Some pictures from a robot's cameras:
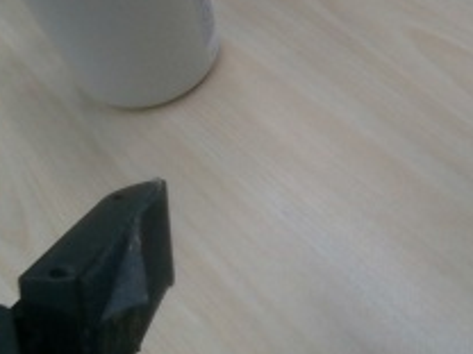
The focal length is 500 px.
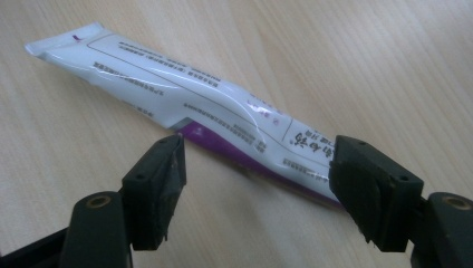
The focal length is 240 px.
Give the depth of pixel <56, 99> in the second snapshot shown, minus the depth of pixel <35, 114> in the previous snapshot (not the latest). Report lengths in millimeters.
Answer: -114 millimeters.
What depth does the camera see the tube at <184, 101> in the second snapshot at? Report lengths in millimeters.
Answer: About 120 millimeters.
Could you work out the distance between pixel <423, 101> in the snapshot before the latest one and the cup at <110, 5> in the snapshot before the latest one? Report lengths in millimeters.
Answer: About 133 millimeters.
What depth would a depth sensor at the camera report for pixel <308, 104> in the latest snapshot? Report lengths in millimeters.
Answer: About 160 millimeters.
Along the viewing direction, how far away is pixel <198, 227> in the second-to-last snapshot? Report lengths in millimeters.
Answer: About 194 millimeters.
